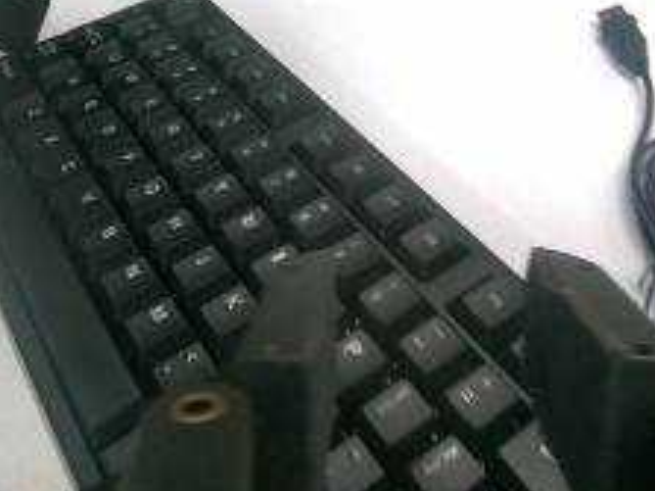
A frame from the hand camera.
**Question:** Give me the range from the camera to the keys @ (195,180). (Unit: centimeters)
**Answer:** 21.8

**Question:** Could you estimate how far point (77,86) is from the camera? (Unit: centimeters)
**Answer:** 25.7

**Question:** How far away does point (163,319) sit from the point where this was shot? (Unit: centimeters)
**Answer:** 18.2

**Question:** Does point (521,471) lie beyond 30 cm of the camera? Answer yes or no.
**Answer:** no

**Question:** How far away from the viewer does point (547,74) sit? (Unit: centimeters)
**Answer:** 27.6

